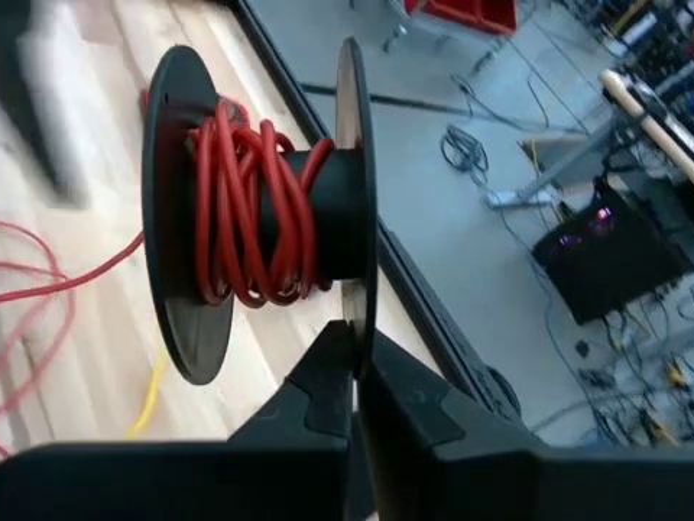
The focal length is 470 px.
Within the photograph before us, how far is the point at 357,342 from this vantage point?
0.090m

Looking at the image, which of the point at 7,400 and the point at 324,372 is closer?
the point at 324,372

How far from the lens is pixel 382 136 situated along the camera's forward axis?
235.0 centimetres

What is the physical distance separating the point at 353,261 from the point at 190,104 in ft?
0.174

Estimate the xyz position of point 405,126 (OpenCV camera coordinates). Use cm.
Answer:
(30.8, -71.7, 254.5)

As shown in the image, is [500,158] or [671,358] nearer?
[671,358]

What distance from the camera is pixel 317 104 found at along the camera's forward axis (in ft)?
7.127

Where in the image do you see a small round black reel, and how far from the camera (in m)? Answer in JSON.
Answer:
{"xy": [265, 217], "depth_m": 0.102}

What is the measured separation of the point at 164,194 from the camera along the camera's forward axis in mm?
90

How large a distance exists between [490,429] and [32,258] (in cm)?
34.4

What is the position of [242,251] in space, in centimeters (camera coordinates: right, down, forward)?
(-2.3, -0.2, 10.2)

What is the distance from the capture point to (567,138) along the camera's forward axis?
380.2 cm

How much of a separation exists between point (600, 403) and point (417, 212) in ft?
3.718

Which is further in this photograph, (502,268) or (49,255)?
(502,268)

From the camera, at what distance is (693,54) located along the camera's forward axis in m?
4.191

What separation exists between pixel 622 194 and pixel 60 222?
97.19 inches

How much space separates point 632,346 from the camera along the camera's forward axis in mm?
2402

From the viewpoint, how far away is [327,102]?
2.240 metres
